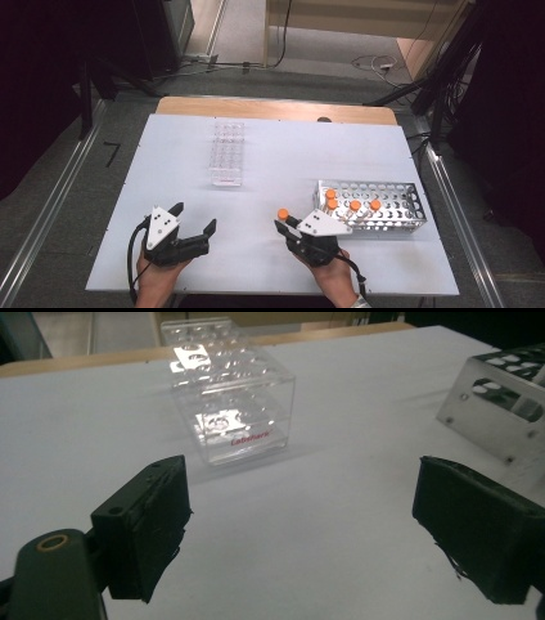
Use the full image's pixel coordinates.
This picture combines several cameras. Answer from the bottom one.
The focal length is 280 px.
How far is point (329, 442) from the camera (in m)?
0.283
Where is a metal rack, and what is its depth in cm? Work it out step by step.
Position in the image: (501, 409)
Edges: (490, 352), (490, 453)
Apparent span = 453 - 352 = 101 px
Actual span ≈ 10.5 cm
Distance from the camera = focal length · actual span / apparent span = 280 · 10.5 / 101 = 29.1 cm
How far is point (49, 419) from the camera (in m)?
0.282
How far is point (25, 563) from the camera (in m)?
0.054
